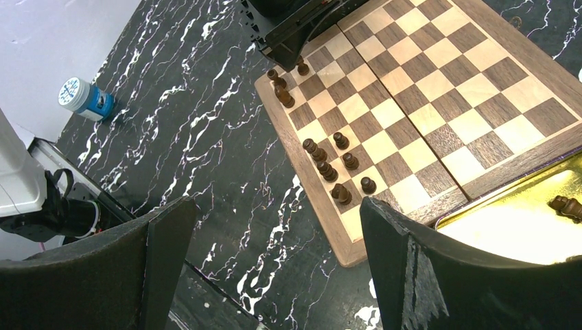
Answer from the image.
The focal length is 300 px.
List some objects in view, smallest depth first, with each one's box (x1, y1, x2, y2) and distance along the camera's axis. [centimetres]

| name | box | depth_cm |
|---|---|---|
| yellow tray | [438, 153, 582, 265] | 28.3 |
| brown wooden chess piece | [331, 184, 352, 205] | 30.2 |
| brown wooden chess piece | [360, 177, 377, 195] | 31.4 |
| wooden chessboard | [255, 0, 582, 267] | 32.3 |
| brown wooden chess piece | [316, 161, 338, 182] | 32.6 |
| brown wooden chess piece | [342, 153, 359, 170] | 32.7 |
| brown wooden chess piece | [333, 132, 349, 150] | 34.1 |
| brown wooden chess piece | [303, 138, 327, 162] | 34.7 |
| brown wooden chess piece | [275, 85, 295, 108] | 37.8 |
| blue plastic jar | [58, 77, 115, 122] | 54.2 |

